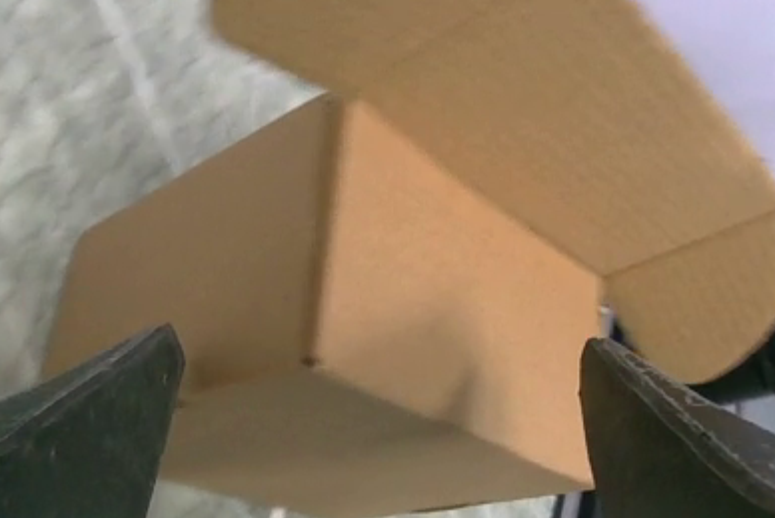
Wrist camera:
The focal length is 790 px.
how far ahead along the gripper direction is the cardboard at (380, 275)
Report lengths in millimeters.
13
